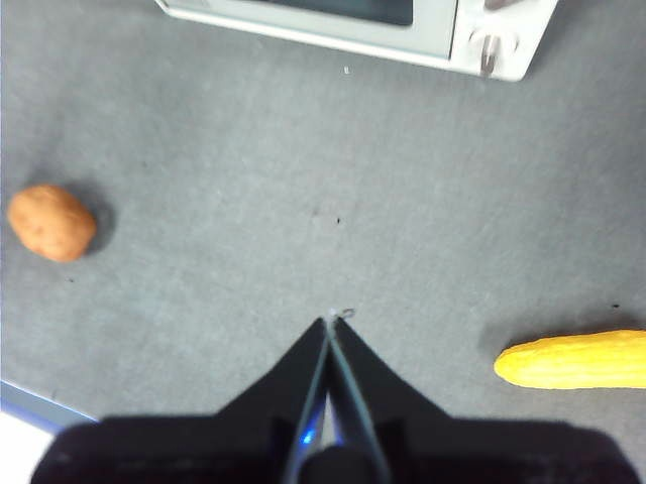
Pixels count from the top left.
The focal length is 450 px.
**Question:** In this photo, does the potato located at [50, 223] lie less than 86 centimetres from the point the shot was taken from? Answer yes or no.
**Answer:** Yes

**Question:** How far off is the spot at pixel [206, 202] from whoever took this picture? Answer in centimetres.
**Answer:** Approximately 45.8 centimetres.

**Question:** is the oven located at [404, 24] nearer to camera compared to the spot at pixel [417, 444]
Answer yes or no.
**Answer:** No

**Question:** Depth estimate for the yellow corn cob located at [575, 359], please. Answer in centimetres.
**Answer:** About 34.6 centimetres from the camera.

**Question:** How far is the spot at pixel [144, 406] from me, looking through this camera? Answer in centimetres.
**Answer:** Looks like 43.8 centimetres.

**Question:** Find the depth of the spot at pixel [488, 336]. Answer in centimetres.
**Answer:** Approximately 39.7 centimetres.

